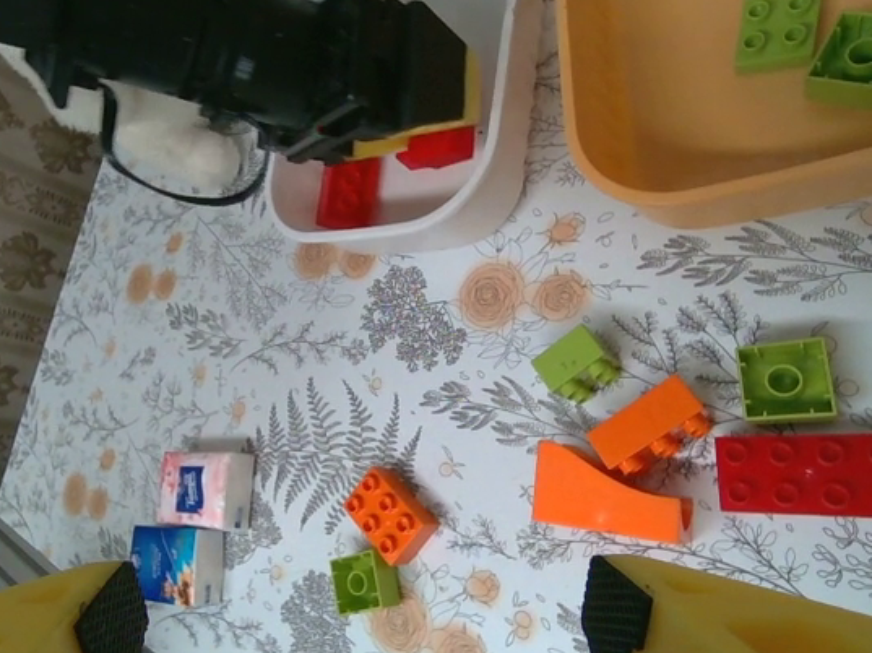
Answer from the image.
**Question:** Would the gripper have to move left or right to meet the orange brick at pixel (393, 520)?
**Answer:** Confirmed: right.

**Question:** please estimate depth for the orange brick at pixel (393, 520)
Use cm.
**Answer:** Roughly 35.5 centimeters from the viewpoint.

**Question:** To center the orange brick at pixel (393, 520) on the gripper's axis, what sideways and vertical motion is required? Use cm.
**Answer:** It's 2.1 centimeters right and 16.7 centimeters down.

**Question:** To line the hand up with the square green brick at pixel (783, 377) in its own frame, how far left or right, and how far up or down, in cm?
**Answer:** You'd move 17.8 centimeters right and 5.1 centimeters down.

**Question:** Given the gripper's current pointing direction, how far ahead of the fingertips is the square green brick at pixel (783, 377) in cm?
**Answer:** That'd be 16.1 centimeters.

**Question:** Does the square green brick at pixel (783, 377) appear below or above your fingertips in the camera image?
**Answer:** In the camera image, the square green brick at pixel (783, 377) is above the fingertips.

